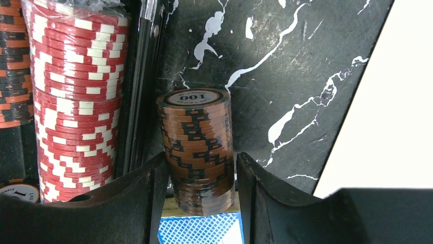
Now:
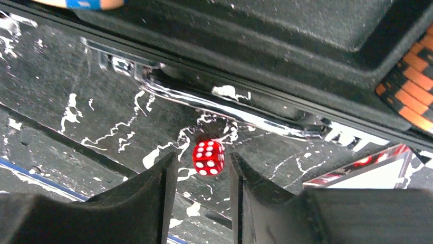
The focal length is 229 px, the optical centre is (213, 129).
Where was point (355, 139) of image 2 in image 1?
out of view
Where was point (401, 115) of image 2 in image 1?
out of view
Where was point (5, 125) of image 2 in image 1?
out of view
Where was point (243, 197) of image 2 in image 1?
on the gripper
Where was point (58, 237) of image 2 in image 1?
on the gripper
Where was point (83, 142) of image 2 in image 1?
out of view
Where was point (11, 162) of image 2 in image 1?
out of view
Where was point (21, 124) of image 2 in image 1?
out of view
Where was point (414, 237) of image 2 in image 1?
on the gripper
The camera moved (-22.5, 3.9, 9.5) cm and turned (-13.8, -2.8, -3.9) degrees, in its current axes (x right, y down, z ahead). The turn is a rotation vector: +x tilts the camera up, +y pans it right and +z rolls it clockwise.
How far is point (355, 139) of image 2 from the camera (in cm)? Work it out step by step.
In image 1: out of view, so can't triangulate
Depth ≈ 10.4 cm
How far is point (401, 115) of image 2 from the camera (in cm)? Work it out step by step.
In image 1: out of view, so can't triangulate
Depth ≈ 8.4 cm
